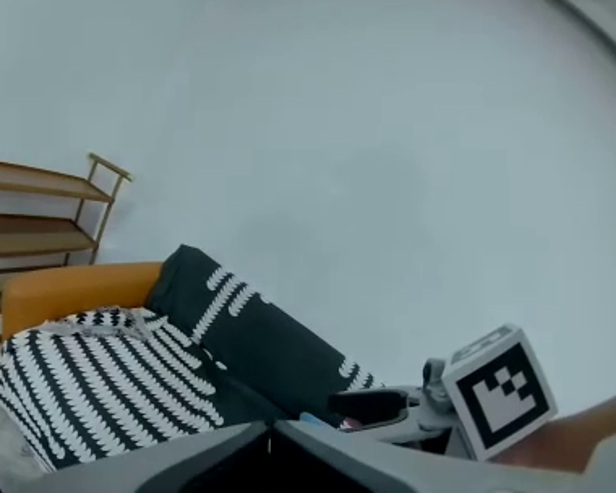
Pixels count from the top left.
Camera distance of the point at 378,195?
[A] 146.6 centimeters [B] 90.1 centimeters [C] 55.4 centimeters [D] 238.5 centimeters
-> [B] 90.1 centimeters
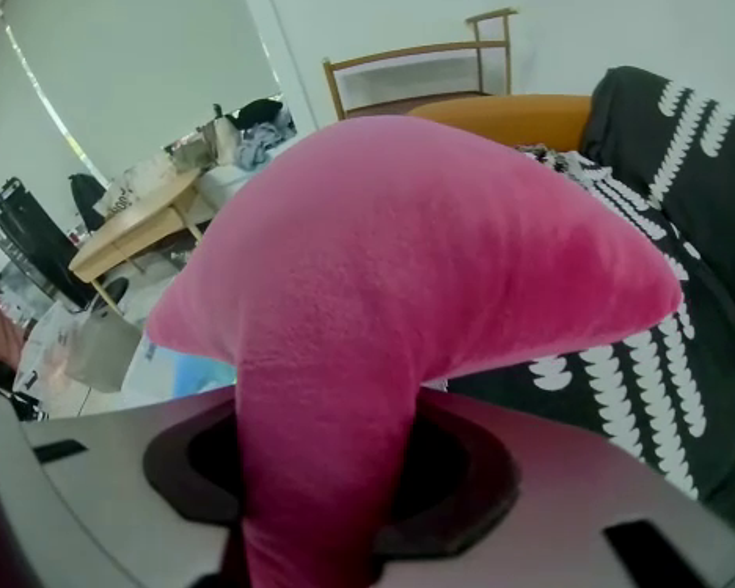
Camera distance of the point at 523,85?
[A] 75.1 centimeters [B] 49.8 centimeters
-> [A] 75.1 centimeters
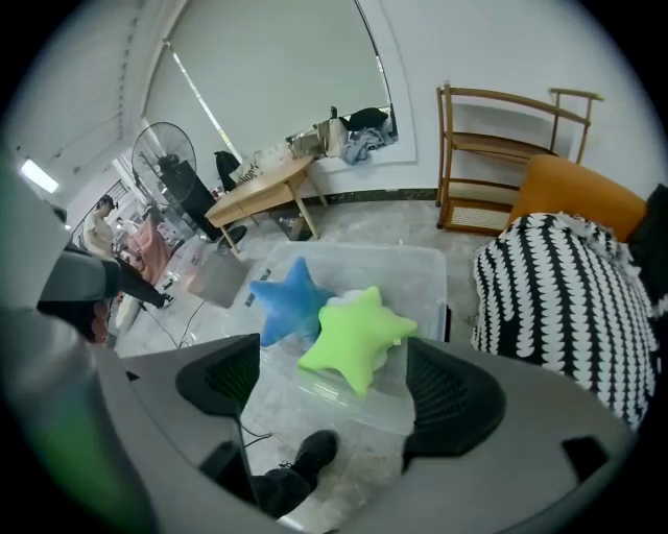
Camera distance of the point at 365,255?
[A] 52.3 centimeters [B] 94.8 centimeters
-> [A] 52.3 centimeters
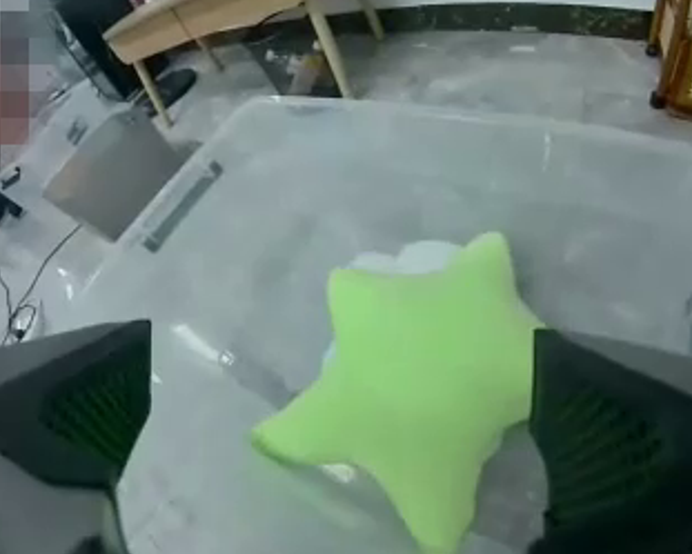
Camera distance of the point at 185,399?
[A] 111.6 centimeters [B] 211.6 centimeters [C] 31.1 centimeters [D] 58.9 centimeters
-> [D] 58.9 centimeters
